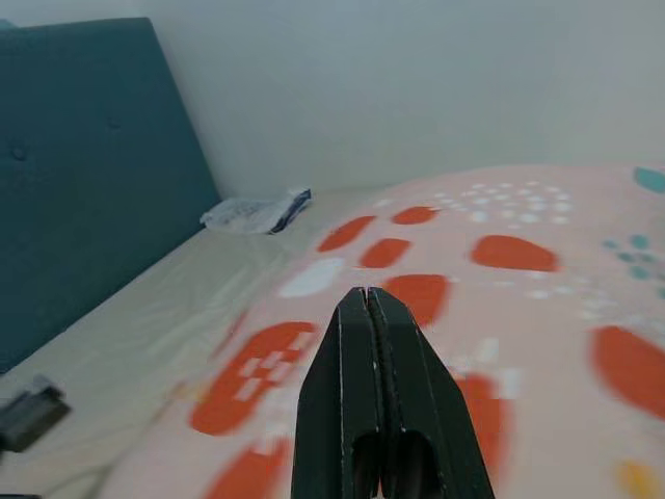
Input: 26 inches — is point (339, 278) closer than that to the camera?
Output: Yes
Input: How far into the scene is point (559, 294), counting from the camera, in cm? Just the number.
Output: 21.1
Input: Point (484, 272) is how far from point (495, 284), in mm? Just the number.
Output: 13
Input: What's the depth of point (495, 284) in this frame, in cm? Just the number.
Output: 22.2
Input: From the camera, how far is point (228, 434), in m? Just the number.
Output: 0.200
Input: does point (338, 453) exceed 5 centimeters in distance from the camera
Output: Yes
